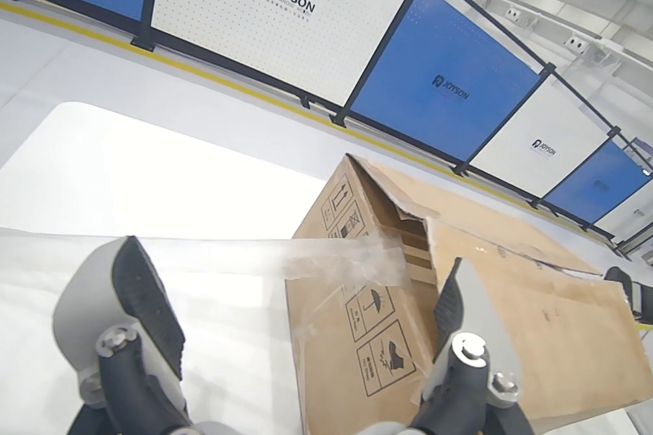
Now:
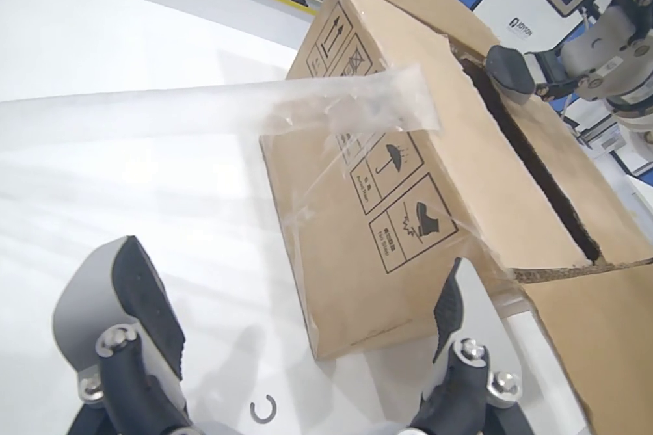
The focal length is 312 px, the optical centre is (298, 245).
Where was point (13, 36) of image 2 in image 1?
[111, 169]
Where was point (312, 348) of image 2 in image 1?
out of view
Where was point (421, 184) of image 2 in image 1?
[393, 327]
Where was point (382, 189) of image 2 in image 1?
[366, 324]
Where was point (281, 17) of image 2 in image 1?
[323, 137]
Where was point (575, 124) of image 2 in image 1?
[610, 237]
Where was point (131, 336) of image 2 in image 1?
on the gripper
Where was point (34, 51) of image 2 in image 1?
[124, 181]
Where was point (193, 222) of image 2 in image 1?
[218, 326]
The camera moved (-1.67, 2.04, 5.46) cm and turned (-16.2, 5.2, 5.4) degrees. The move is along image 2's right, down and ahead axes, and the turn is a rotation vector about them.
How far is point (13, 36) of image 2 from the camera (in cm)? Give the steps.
Same point in image 1: (111, 169)
Lens distortion: too large to triangulate
Estimated depth ≈ 25.6 cm
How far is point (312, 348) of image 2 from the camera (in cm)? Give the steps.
Same point in image 1: out of view, so can't triangulate
Estimated depth ≈ 24.3 cm
